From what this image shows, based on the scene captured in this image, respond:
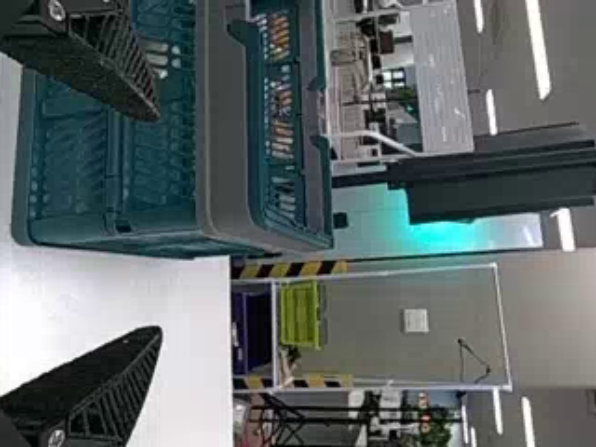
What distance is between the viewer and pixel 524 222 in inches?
84.07

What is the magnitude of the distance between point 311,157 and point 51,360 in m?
0.418

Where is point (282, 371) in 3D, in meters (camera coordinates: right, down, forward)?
(-0.077, 0.750, 2.055)

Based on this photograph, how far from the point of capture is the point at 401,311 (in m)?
2.229

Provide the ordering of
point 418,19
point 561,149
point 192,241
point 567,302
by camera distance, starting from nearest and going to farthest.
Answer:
1. point 192,241
2. point 561,149
3. point 418,19
4. point 567,302

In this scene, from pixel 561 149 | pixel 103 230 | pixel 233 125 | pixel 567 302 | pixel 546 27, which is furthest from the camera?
pixel 546 27

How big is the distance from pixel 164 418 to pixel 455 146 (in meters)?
1.405

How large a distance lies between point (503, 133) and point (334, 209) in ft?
3.560

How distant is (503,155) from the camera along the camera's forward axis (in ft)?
4.872

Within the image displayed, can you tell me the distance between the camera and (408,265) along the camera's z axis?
2283 mm

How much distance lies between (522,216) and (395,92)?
21.824 ft

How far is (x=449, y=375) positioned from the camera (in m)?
2.101

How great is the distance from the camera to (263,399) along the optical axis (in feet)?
9.179

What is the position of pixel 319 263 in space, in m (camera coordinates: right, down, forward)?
(0.132, 0.239, 2.417)

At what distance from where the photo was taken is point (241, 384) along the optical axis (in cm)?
223.3

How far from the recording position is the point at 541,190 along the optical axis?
1.505 meters

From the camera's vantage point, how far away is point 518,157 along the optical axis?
145.5 centimetres

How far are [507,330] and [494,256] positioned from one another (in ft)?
1.304

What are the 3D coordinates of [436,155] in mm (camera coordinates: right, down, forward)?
(557, -272, 1585)

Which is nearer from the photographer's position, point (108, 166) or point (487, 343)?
point (108, 166)

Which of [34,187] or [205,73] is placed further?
[34,187]

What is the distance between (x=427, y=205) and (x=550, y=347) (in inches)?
43.83
